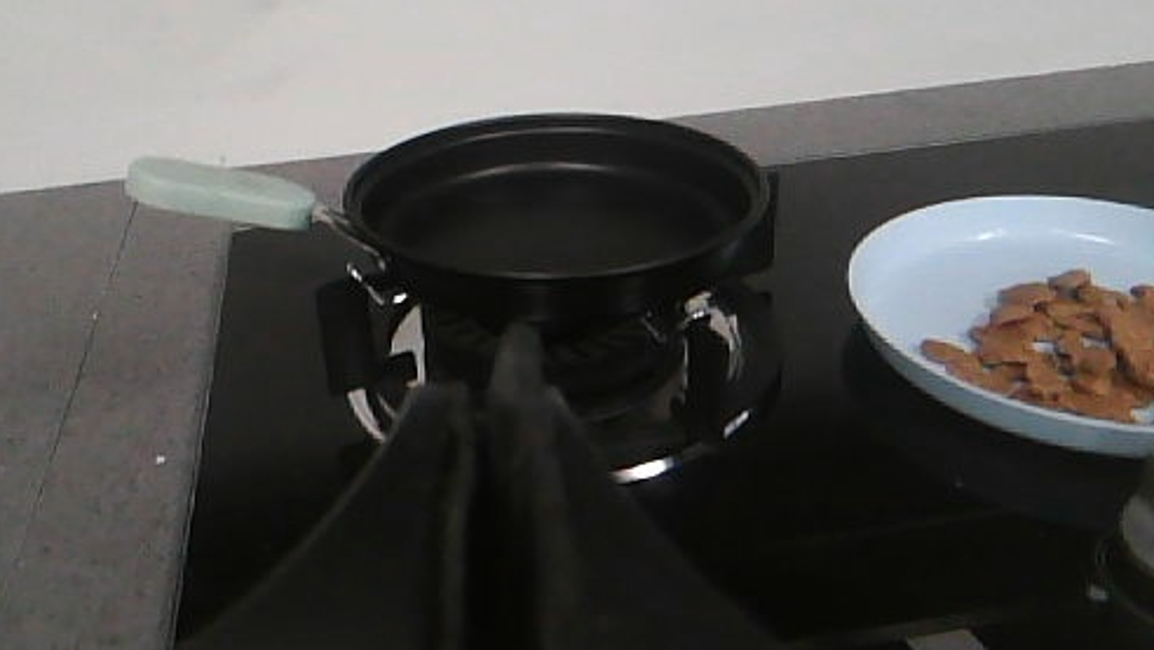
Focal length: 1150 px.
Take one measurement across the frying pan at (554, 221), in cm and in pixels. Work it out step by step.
True size ≈ 18.6 cm
Endpoints: (233, 221), (758, 221)
Size in pixels = 758 - 233 = 525 px
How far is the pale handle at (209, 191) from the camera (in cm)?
38.5
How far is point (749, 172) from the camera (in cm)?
46.4
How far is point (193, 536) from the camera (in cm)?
41.1
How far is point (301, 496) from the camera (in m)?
0.429
